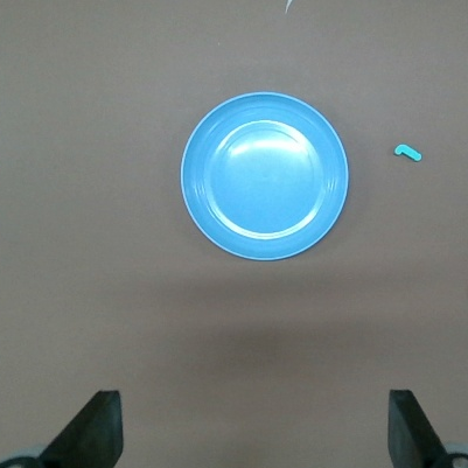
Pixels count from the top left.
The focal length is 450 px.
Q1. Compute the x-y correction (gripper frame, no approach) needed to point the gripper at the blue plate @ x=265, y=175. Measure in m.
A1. 0.014 m left, 0.093 m up

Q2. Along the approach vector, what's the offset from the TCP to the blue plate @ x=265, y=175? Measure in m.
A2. 0.395 m

